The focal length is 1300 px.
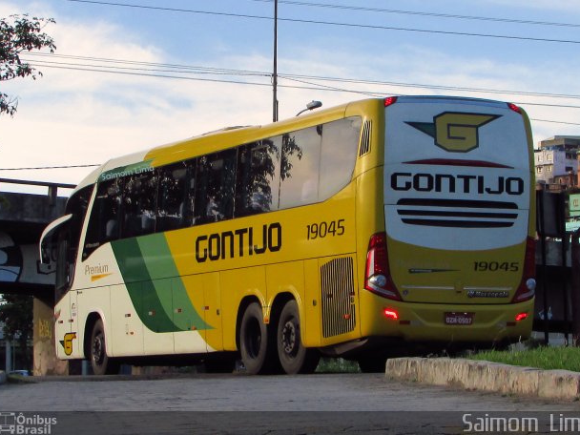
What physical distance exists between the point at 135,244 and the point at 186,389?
346 inches

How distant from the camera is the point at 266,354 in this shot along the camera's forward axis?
18.1 m

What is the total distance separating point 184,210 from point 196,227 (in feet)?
1.66

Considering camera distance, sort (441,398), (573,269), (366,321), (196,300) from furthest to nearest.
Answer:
1. (573,269)
2. (196,300)
3. (366,321)
4. (441,398)

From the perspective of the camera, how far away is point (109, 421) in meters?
9.50

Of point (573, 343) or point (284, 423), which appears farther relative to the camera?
point (573, 343)

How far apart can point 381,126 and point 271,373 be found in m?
4.09

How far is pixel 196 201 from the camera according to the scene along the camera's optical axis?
20.2 metres

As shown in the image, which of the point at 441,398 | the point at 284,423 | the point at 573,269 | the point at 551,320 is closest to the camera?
the point at 284,423

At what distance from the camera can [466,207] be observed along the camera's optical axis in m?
16.6

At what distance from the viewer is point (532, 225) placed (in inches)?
678

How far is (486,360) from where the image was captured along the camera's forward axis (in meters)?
13.1

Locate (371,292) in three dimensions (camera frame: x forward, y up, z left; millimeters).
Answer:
(16060, -928, -1010)

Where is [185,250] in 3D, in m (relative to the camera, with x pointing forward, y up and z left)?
(20.44, -0.52, 1.65)

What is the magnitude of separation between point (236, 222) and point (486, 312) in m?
4.20

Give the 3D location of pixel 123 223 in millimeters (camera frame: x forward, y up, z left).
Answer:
(22725, -109, 2916)

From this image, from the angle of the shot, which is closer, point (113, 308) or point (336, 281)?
point (336, 281)

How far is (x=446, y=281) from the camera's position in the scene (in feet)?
54.2

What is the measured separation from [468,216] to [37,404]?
23.4 feet

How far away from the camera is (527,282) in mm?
17118

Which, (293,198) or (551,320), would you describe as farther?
(551,320)

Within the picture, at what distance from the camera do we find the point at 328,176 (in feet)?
55.5

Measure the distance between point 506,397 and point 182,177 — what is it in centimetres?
1059
